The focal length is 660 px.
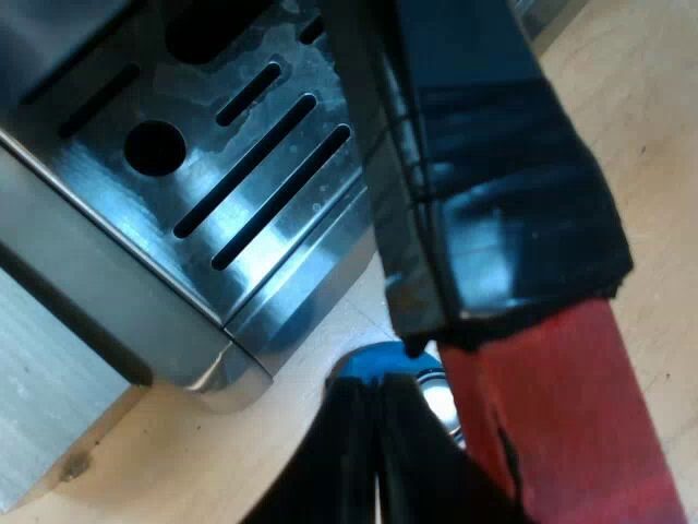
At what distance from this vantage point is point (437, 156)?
91 mm

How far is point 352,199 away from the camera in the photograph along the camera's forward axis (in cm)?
22.5

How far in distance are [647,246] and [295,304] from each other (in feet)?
0.58

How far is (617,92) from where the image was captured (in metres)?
0.32

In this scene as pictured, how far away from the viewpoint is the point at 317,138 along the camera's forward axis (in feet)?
0.74

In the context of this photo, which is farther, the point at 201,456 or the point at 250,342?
the point at 201,456

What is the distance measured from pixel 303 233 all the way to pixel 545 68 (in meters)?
0.16

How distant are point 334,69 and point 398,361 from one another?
11.0 cm

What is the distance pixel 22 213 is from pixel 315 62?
10.7cm

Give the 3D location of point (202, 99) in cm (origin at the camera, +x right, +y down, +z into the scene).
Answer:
(-5.1, -5.9, 21.9)

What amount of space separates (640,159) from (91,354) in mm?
253

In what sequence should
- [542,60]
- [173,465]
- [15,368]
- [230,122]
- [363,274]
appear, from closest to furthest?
[15,368] → [230,122] → [173,465] → [363,274] → [542,60]

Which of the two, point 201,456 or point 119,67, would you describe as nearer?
point 119,67

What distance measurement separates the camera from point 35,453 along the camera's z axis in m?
0.20

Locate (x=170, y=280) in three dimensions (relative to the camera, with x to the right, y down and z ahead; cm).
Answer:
(-5.8, 0.1, 20.6)

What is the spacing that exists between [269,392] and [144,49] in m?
0.13

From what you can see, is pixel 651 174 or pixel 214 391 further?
pixel 651 174

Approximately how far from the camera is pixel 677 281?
0.31m

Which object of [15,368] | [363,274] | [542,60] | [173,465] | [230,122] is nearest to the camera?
[15,368]

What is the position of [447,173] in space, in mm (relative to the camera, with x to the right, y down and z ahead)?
(12, -14, 91)

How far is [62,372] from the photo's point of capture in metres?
0.20

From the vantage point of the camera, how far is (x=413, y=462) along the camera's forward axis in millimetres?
80

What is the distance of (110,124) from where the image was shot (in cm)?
21.2
